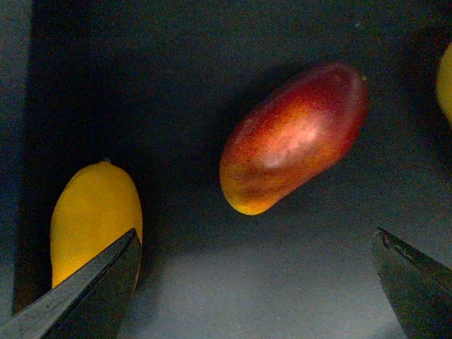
How far does the mango lie from the point of view of this shot? -> Approximately 16.0 centimeters.
Could you tell me the side and height adjustment to line the gripper up with the mango? -> I'd say 3.0 centimeters right and 0.7 centimeters up.
